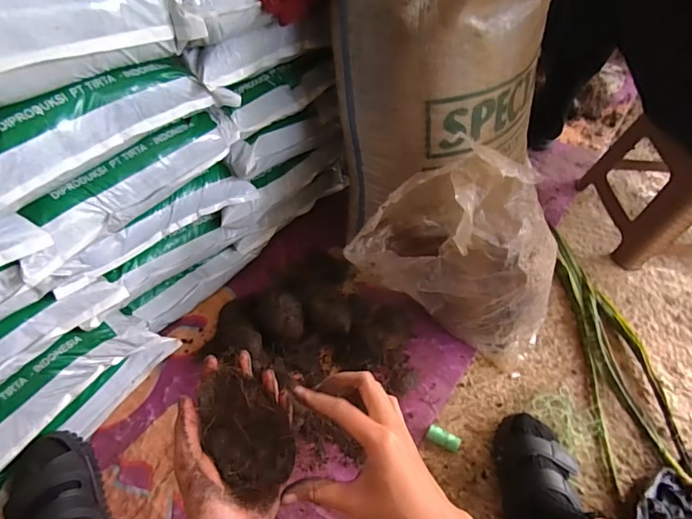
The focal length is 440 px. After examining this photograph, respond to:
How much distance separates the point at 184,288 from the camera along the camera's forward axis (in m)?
0.79

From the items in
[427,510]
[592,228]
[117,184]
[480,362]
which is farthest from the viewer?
[592,228]

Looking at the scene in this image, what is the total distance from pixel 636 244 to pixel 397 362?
54.1 centimetres

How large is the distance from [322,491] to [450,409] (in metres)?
0.47

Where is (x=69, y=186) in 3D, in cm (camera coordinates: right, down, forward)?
(-33.1, -8.7, 53.1)

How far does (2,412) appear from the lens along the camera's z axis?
1.855ft

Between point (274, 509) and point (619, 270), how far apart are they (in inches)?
33.52

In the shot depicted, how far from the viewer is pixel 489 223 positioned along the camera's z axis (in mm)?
642

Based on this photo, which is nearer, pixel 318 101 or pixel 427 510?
pixel 427 510

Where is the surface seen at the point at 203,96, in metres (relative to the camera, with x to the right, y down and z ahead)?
(-0.192, -0.219, 0.598)

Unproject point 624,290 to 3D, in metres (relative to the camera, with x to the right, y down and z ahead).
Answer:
(0.552, 0.062, 0.879)

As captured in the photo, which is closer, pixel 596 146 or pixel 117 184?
pixel 117 184

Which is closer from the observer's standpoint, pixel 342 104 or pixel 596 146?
pixel 342 104

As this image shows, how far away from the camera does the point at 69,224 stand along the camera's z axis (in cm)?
53.1

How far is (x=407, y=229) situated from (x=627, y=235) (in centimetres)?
48.0

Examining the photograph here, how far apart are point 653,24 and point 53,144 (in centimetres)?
93.8

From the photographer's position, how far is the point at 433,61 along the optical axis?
23.32 inches

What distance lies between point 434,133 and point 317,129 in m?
0.29

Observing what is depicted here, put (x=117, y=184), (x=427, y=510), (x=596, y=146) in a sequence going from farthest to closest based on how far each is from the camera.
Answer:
(x=596, y=146), (x=117, y=184), (x=427, y=510)

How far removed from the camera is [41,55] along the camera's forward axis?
429 millimetres

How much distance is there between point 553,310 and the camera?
84.9 centimetres

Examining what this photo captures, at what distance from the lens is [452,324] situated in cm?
74.3

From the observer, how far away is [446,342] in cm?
79.8
